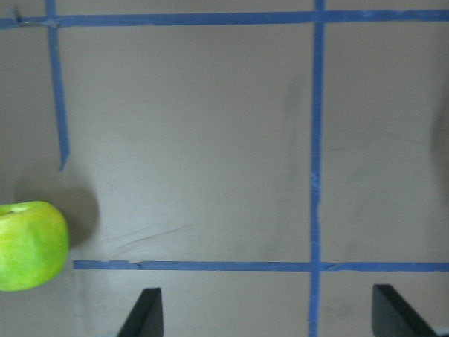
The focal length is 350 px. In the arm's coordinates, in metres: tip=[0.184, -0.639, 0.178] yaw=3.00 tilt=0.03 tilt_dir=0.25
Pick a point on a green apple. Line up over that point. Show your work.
Green apple: at (33, 229)
Where the gripper would land: (258, 208)
Offset right in the picture ≈ -0.199 m
Offset up in the picture ≈ -0.006 m
Picture right, in the arm's axes = (cos(yaw), sin(yaw)) = (cos(3.00), sin(3.00)) = (-0.990, 0.141)
Picture up, in the arm's axes = (-sin(yaw), cos(yaw)) = (-0.141, -0.990)
Move = offset right × picture right + offset up × picture up = -0.199 × (-0.990, 0.141) + (-0.006) × (-0.141, -0.990) = (0.198, -0.022) m
New position = tip + move = (0.184, -0.639) + (0.198, -0.022) = (0.382, -0.661) m
Length of the move = √(0.198² + (-0.022)²) = 0.199 m
Lined up before moving (within 0.02 m)? 0.199 ≥ 0.02, so no
